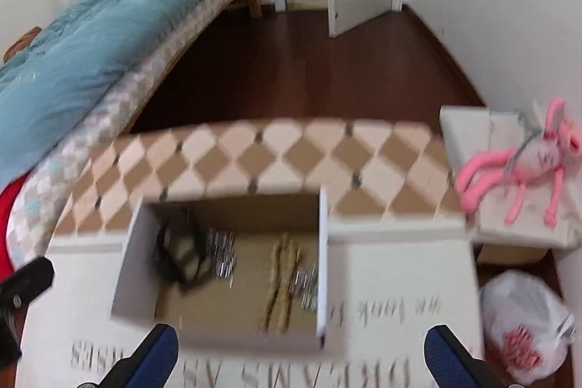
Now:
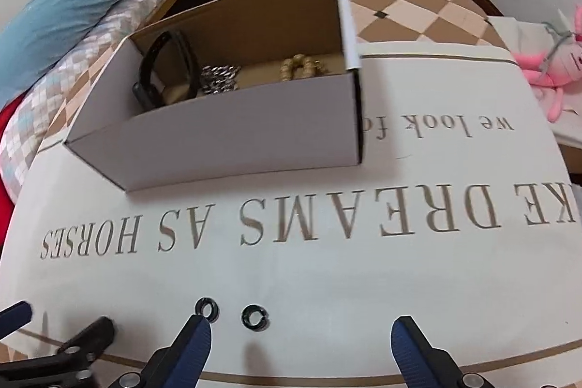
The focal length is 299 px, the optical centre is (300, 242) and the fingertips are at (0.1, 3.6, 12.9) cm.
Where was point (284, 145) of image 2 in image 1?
[273, 341]
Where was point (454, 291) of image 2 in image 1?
out of view
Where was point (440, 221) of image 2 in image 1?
out of view
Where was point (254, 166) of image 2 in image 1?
[251, 342]
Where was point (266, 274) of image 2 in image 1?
out of view
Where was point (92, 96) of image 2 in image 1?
[124, 270]
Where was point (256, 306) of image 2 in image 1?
out of view
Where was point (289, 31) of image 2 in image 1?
[277, 213]
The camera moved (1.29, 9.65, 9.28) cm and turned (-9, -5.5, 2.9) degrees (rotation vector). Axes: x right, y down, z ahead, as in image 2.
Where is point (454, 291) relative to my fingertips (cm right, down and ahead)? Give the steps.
In image 1: out of view, so can't triangulate
Estimated depth ≈ 13.7 cm
Right of the camera ≈ 7.9 cm
Down from the camera ≈ 2.5 cm
From the fingertips = (right, down, depth) - fingertips = (7.9, 2.5, 13.7) - (0.1, 3.6, 12.9) = (7.8, -1.1, 0.8) cm
Is that point where the fingertips would close? no
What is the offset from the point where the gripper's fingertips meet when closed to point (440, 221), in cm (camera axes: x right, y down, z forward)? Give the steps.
In image 1: out of view, so can't triangulate
Estimated depth ≈ 15.0 cm
Right of the camera ≈ 7.6 cm
Down from the camera ≈ -1.1 cm
From the fingertips = (right, down, depth) - fingertips = (7.6, -1.1, 15.0) - (0.1, 3.6, 12.9) = (7.5, -4.7, 2.1) cm
Is that point where the fingertips would close? no
